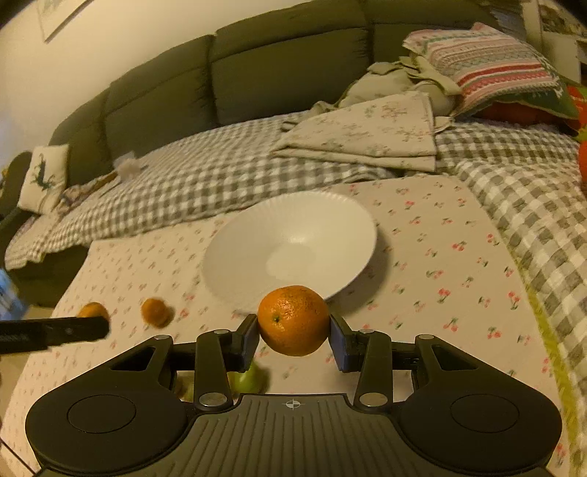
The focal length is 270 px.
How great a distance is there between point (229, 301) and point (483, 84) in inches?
23.67

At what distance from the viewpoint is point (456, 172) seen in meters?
0.38

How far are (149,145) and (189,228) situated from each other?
0.74 m

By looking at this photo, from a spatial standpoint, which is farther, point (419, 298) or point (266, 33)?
point (266, 33)

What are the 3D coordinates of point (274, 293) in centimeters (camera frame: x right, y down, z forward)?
(-1.0, 2.0, 13.9)

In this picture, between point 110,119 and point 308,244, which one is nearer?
point 308,244

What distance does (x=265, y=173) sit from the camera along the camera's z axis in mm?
480

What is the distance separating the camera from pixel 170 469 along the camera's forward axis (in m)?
0.03

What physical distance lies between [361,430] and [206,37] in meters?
1.30

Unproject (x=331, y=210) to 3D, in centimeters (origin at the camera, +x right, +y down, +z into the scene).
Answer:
(5.0, -5.9, 36.5)

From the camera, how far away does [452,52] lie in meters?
0.42

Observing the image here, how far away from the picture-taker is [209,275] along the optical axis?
318 millimetres

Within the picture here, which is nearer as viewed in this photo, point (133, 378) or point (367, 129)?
point (133, 378)

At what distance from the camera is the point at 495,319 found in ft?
0.67

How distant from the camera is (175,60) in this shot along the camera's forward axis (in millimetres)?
839

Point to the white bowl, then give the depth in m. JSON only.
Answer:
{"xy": [234, 250], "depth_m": 0.364}

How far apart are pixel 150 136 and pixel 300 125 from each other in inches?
28.75

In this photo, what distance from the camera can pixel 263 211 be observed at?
1.317 ft
